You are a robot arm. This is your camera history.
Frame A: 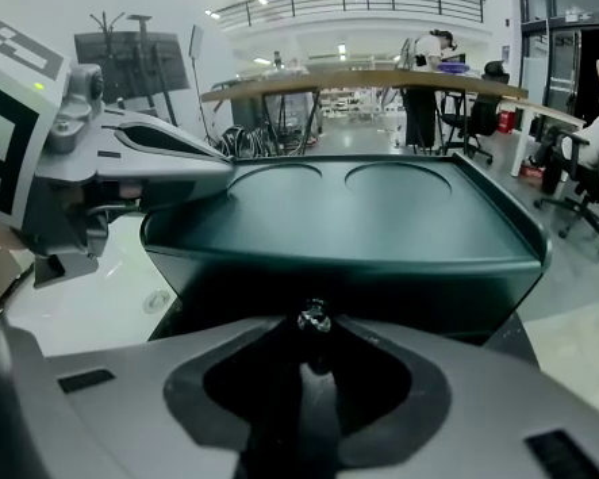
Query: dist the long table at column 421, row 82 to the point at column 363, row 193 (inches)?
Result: The distance is about 21.4 inches.
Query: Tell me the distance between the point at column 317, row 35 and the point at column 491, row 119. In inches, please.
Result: Somewhere around 192.4 inches.
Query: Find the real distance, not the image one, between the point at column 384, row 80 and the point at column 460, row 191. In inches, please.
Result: Straight line: 19.6 inches.
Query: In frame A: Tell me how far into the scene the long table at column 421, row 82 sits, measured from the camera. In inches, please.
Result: Around 15.7 inches.
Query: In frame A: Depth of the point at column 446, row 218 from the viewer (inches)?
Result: 4.1 inches.
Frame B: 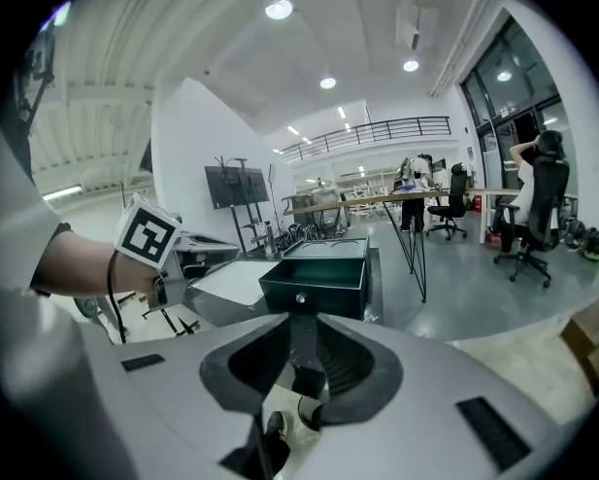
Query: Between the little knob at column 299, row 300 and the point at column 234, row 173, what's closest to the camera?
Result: The little knob at column 299, row 300, I think.
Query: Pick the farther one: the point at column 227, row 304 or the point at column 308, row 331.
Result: The point at column 227, row 304 is farther.
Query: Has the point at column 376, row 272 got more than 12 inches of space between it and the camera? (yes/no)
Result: yes
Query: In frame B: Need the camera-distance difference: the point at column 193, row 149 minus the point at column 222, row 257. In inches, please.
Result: I'd say 60.9 inches.
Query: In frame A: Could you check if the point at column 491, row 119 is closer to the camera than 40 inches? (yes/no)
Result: no
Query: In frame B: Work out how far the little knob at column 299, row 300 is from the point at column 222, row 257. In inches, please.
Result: They're about 7.1 inches apart.
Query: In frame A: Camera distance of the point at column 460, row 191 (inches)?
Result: 4.9 inches or so.
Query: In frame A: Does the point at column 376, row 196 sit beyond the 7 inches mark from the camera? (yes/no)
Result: no
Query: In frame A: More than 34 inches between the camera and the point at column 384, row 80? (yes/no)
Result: no
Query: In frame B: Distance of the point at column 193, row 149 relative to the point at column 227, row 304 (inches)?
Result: About 100.5 inches, straight-line.
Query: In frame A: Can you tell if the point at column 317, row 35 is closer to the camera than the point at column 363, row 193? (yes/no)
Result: no
